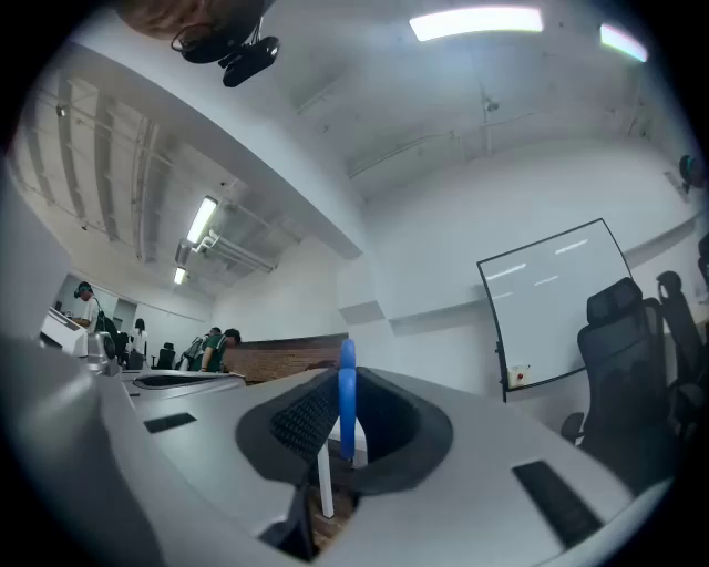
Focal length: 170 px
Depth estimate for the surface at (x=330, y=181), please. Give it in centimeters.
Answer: 142.9 centimeters
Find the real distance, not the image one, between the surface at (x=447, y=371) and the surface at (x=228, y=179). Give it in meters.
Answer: 3.433 meters
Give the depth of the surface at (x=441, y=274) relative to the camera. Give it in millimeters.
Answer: 1351 millimeters
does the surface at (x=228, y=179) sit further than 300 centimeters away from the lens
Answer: nope
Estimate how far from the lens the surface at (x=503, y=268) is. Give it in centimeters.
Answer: 94.4 centimeters
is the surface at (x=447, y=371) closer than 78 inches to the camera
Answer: yep
